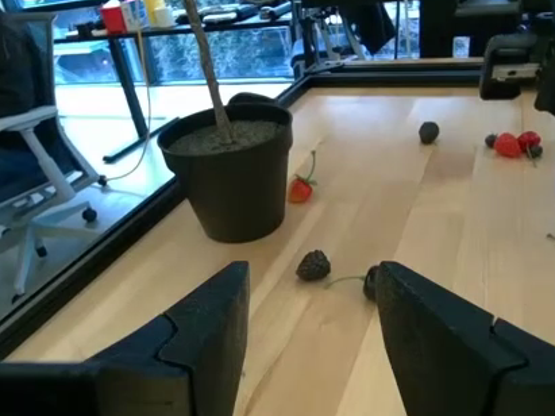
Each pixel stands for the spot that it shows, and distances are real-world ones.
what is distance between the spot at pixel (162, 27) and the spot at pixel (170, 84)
1.41m.
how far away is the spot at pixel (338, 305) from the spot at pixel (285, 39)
2.99m.
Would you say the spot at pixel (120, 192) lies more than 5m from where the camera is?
No.
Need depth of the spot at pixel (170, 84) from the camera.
3.44m.
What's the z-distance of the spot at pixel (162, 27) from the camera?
2.07m.
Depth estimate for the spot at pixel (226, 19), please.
2.01m.
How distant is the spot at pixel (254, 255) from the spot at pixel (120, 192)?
1.94m.
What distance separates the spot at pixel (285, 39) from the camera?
3.04m.
